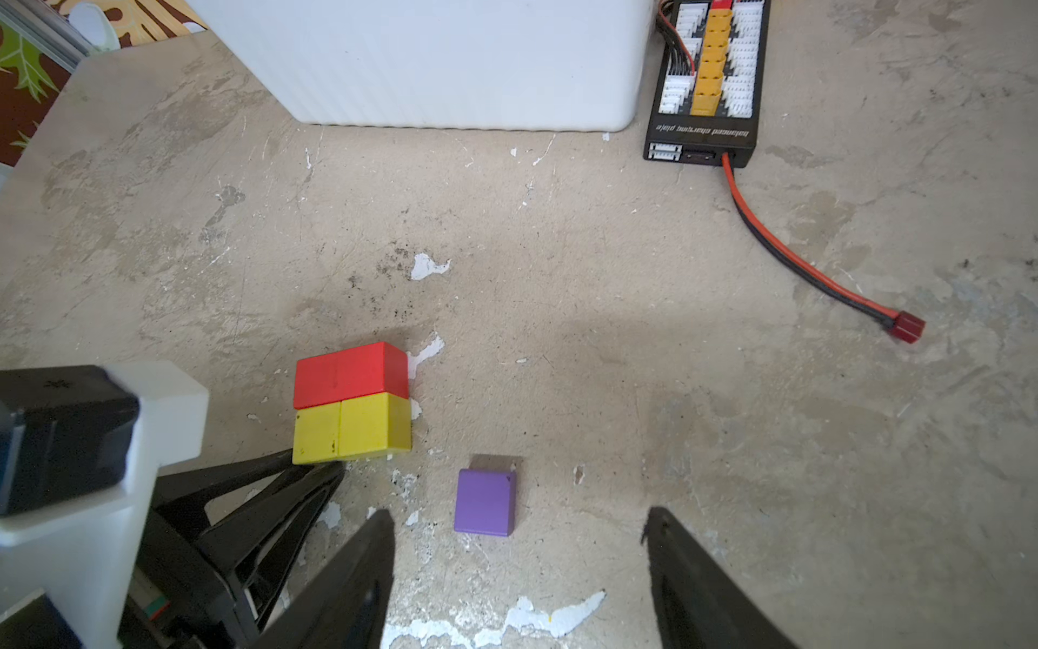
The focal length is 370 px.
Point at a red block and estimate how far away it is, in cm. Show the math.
Location: (365, 370)
Edges: (295, 380), (407, 369)
Apparent size = √((407 - 295)² + (380 - 369)²) = 113 px
Physical size ≈ 6.7 cm
Distance = focal length · physical size / apparent size = 370 · 6.7 / 113 = 21.9 cm
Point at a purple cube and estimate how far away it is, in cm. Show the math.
Location: (484, 508)
Edges: (456, 500), (514, 504)
Apparent size = √((514 - 456)² + (504 - 500)²) = 58 px
Physical size ≈ 3.2 cm
Distance = focal length · physical size / apparent size = 370 · 3.2 / 58 = 20.4 cm
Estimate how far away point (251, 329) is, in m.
0.285
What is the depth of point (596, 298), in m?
0.235
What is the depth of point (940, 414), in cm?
18.0
